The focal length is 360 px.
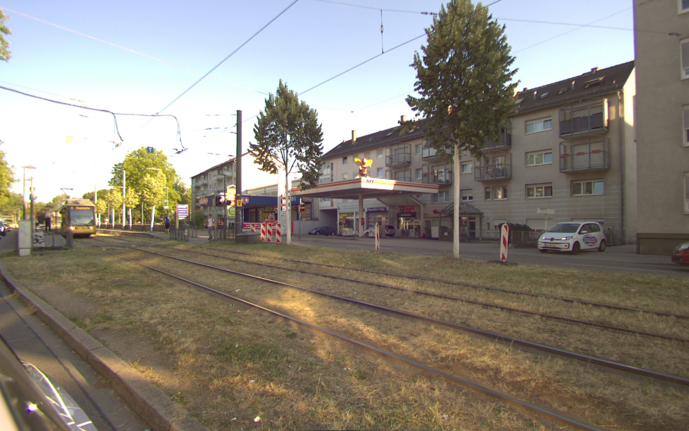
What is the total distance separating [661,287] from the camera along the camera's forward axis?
7017 millimetres

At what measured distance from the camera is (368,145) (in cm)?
5128

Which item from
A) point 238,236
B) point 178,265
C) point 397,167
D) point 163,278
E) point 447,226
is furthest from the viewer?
point 397,167

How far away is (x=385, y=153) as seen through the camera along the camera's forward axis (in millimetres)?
47352

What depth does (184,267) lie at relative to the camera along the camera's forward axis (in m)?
11.5

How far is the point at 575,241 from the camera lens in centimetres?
1603

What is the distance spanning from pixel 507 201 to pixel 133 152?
2919 inches

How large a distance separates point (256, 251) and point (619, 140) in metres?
29.0

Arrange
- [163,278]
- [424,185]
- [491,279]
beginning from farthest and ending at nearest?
1. [424,185]
2. [163,278]
3. [491,279]

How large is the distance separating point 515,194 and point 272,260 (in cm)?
2843

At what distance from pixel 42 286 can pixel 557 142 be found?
35676 mm

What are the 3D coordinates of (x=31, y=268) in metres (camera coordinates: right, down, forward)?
(-9.06, 1.55, 10.54)

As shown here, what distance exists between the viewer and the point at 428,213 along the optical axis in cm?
4195

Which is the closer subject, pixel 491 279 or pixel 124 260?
pixel 491 279

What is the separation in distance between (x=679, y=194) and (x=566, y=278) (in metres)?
11.3

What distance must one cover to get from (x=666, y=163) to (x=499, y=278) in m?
12.3

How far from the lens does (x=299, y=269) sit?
10.7 m

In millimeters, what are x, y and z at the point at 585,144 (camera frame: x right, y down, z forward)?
(20640, -5636, 29964)

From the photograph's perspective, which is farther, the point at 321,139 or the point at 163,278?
the point at 321,139

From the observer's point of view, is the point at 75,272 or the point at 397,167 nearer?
the point at 75,272

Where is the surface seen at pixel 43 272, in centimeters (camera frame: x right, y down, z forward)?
(-801, 152, 971)

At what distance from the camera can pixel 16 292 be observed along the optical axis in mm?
6993

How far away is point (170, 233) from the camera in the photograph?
93.5ft
